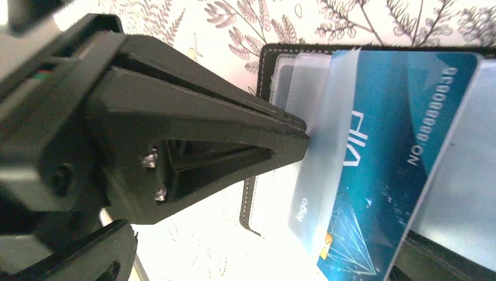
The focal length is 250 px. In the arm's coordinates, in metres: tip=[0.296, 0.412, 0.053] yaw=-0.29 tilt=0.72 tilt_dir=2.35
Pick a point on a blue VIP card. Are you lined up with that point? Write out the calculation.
Blue VIP card: pixel (412, 83)
Going straight down, the gripper lands at: (300, 204)
Gap right in the picture ≈ 0.047 m
Gap up in the picture ≈ 0.053 m
Picture right, in the arm's axes = (cos(yaw), sin(yaw)) = (cos(-0.29), sin(-0.29)) = (0.958, -0.286)
Picture up, in the arm's axes = (-sin(yaw), cos(yaw)) = (0.286, 0.958)
Move = gap right × picture right + gap up × picture up = 0.047 × (0.958, -0.286) + 0.053 × (0.286, 0.958) = (0.060, 0.037) m
Target = tip + move = (0.296, 0.412) + (0.060, 0.037) = (0.356, 0.449) m
Distance to move = √(0.060² + 0.037²) = 0.070 m
Lined up (within 0.02 m)? 0.070 ≥ 0.02, so no
